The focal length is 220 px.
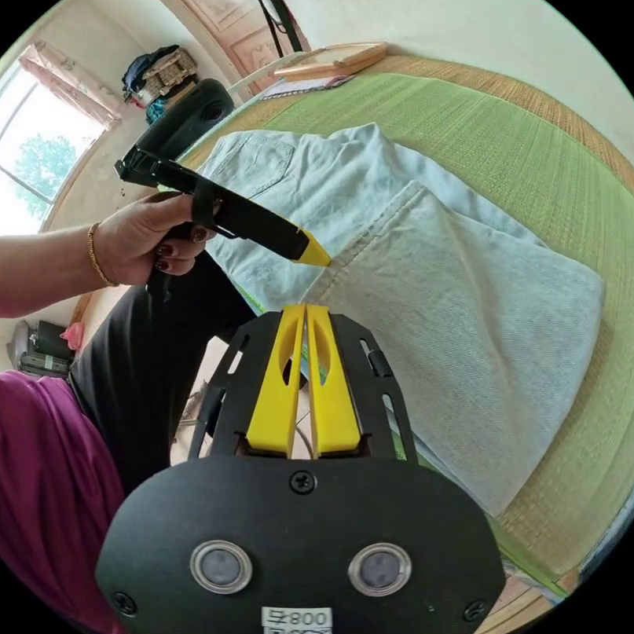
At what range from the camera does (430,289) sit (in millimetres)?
244

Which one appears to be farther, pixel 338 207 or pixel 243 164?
pixel 243 164

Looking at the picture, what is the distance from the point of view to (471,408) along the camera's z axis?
18.6 cm

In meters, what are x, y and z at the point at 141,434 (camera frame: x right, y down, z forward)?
(-0.280, 0.193, 0.255)

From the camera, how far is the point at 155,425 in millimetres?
285

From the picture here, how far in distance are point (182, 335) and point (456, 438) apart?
43.9 cm

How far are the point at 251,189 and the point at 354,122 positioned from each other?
0.994 ft

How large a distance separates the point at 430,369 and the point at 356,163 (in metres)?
0.350

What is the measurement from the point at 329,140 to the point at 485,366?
1.504 ft

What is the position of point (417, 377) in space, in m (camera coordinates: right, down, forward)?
(0.106, 0.063, 0.214)

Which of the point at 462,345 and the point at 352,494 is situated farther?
the point at 462,345

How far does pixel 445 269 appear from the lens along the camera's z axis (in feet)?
0.796

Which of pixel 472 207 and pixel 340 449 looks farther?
pixel 472 207

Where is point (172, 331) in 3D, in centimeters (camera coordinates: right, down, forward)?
(-25.9, 2.8, 34.4)

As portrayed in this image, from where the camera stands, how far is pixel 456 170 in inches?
11.14

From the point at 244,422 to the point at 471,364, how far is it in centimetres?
23.3

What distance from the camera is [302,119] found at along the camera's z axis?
1.556 ft

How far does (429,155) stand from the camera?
0.309m

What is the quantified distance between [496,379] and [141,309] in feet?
1.711

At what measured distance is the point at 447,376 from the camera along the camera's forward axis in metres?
0.204

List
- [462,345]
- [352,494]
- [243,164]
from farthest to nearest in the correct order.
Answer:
[243,164] → [462,345] → [352,494]

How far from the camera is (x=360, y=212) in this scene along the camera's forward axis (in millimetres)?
307

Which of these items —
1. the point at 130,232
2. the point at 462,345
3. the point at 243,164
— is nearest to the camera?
the point at 130,232
